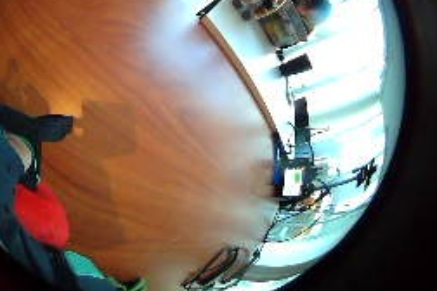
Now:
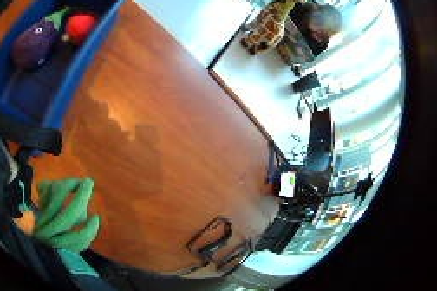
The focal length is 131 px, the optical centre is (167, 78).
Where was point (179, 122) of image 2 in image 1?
[134, 103]
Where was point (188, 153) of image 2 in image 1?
[165, 185]
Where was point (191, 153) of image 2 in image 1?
[174, 182]
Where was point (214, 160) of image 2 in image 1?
[219, 181]
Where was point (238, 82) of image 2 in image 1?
[237, 39]
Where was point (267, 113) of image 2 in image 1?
[271, 91]
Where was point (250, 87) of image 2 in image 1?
[250, 51]
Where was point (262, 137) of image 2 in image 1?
[268, 125]
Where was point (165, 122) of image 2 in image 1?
[90, 103]
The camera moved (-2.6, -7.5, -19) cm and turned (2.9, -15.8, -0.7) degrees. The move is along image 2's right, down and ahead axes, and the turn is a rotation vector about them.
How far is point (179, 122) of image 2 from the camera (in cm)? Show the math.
Same point in image 1: (134, 103)
Lens distortion: small
Without the rotation = (134, 103) rotated by (-2.9, 15.8, 0.7) degrees = (170, 109)
Disparity in y = 109 - 122 = -13 px
Pixels from centre = 109 - 78 = 31 px
Depth = (focal length · move down - pixels from centre · move ahead) / disparity = (131 · (-7.5) - 31 · (-19)) / (-13) = (-982.5 - (-589)) / (-13) = -393.5 / (-13) = 30.3 cm
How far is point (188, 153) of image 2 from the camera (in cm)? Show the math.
Same point in image 1: (165, 185)
Lens distortion: too large to triangulate
Depth ≈ 27.5 cm
